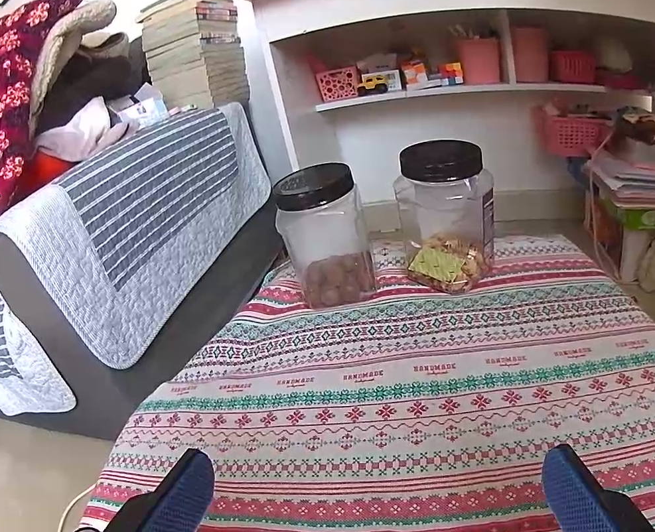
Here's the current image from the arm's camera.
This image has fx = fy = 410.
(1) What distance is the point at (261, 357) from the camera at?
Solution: 47.1 cm
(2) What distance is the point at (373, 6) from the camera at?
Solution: 63.4 cm
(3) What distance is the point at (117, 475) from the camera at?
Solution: 34.5 cm
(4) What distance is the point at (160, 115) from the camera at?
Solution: 82.2 cm
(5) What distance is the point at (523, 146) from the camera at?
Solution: 107.8 cm
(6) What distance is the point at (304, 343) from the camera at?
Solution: 46.2 cm
